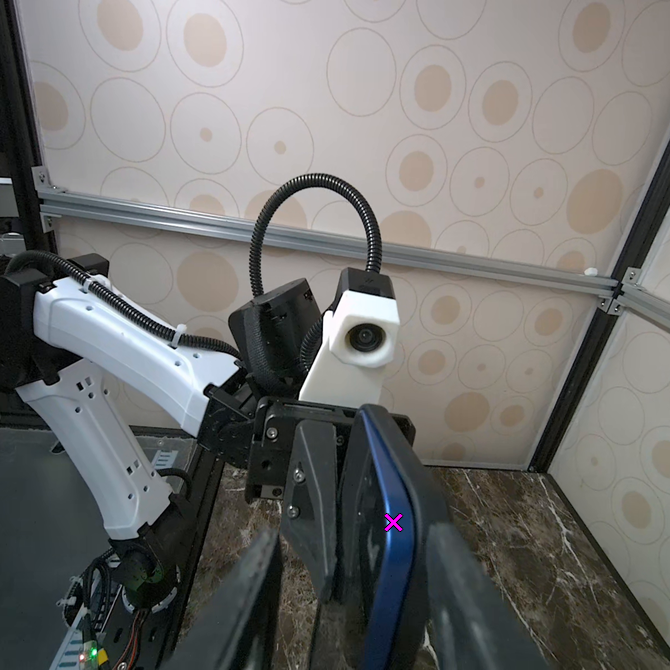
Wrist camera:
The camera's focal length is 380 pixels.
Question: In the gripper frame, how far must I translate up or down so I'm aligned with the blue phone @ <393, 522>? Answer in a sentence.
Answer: On the wrist cam picture, the blue phone @ <393, 522> is away from where the fingers aim, vertically, by 2 mm up.

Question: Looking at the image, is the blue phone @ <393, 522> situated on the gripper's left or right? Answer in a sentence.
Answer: Relative to the gripper, the blue phone @ <393, 522> is on the right.

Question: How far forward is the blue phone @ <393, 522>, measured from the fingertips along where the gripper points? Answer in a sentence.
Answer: The approach depth from the fingertips to the blue phone @ <393, 522> is about 5 mm.

